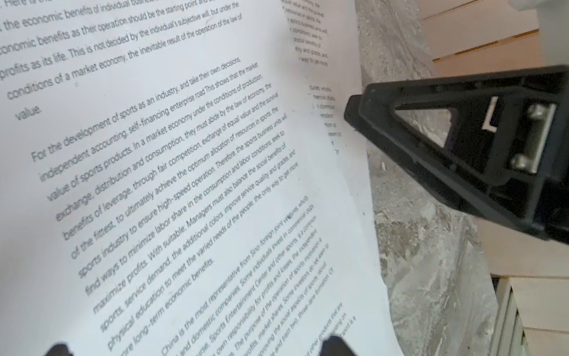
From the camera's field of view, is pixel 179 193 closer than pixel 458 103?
Yes

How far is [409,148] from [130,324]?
15.2 cm

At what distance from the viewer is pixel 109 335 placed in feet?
0.463

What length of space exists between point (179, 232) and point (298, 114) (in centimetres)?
11.6

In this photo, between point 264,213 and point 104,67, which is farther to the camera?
point 264,213

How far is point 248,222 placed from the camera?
210 millimetres

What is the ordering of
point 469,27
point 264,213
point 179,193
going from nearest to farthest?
point 179,193 < point 264,213 < point 469,27

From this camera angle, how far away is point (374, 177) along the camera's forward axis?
34.3cm

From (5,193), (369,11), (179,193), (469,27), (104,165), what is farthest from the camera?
(469,27)

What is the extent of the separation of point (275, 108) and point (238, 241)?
77 millimetres

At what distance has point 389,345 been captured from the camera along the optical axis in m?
0.322

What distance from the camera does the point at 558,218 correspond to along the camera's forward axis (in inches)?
8.21

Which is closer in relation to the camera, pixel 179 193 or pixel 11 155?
pixel 11 155

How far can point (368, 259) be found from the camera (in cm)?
31.0

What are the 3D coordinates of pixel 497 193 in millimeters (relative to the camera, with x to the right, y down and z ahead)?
(90, 4, 210)

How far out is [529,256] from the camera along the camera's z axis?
60.6cm

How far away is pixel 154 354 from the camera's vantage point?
0.514 feet

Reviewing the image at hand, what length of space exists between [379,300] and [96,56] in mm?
250

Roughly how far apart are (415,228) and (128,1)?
312 mm

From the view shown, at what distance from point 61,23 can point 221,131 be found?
0.088 meters

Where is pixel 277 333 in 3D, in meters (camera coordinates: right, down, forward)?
(-0.006, 0.070, 0.219)

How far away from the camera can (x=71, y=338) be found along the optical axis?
0.129m

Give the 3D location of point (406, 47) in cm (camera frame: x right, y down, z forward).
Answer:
(11.6, -12.3, 43.8)
